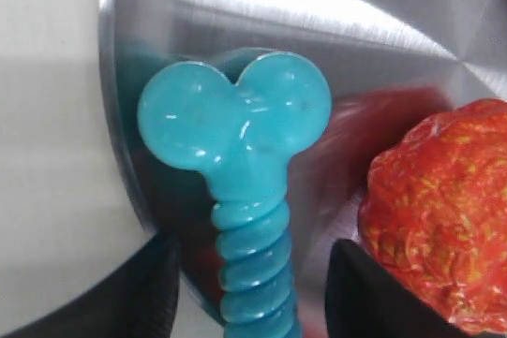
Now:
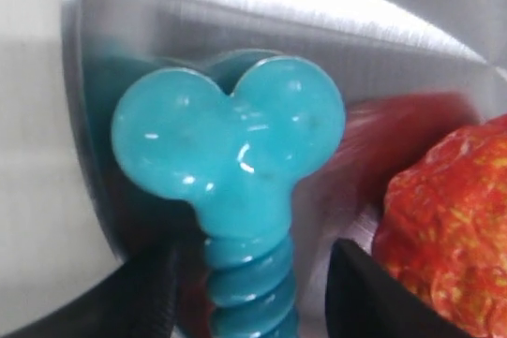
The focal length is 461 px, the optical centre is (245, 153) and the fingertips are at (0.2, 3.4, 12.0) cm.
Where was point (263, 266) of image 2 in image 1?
[262, 225]
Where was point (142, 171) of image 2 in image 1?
[163, 146]
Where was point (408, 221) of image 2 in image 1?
[386, 191]
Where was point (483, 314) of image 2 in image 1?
[448, 264]
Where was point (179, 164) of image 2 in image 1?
[192, 140]
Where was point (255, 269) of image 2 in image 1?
[255, 227]
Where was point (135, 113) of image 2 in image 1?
[157, 98]
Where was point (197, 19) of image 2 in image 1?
[207, 22]
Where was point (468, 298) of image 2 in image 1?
[435, 252]
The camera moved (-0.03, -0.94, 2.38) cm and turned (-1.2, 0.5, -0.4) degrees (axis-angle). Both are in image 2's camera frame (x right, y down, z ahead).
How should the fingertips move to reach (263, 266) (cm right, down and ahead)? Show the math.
Same point in image 1: (262, 225)
Lens distortion: small
Corrected for the turn = (262, 225) rotated by (1.2, -0.5, 0.4) degrees = (257, 215)
Shift in y = 215 - 266 = -51 px
Pixels from centre = 215 - 153 = 62 px
Depth = (focal length × move down - pixels from centre × move ahead) / shift = (461 × (-0.94) - 62 × 2.38) / (-51) = (-433.34 - 147.56) / (-51) = -580.9 / (-51) = 11.4 cm
Right of the camera = (x - centre x) × depth / focal length = (263 - 245) × 11.4 / 461 = 0.4 cm
Down from the camera = (y - centre y) × depth / focal length = (266 - 153) × 11.4 / 461 = 2.8 cm
From the fingertips = (right, down, depth) - fingertips = (0.4, 2.8, 11.4) - (0.2, 3.4, 12.0) = (0.2, -0.6, -0.6) cm
Would the fingertips close on that exact spot? yes
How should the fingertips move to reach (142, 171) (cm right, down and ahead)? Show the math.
Same point in image 1: (163, 146)
Lens distortion: small
Corrected for the turn = (163, 146) rotated by (1.2, -0.5, 0.4) degrees = (159, 136)
Shift in y = 136 - 171 = -35 px
Pixels from centre = 136 - 153 = -17 px
Depth = (focal length × move down - pixels from centre × move ahead) / shift = (461 × (-0.94) - (-17) × 2.38) / (-35) = (-433.34 - (-40.46)) / (-35) = -392.88 / (-35) = 11.2 cm
Right of the camera = (x - centre x) × depth / focal length = (142 - 245) × 11.2 / 461 = -2.5 cm
Down from the camera = (y - centre y) × depth / focal length = (171 - 153) × 11.2 / 461 = 0.4 cm
From the fingertips = (right, down, depth) - fingertips = (-2.5, 0.4, 11.2) - (0.2, 3.4, 12.0) = (-2.7, -3.0, -0.8) cm
Would the fingertips close on that exact spot? no
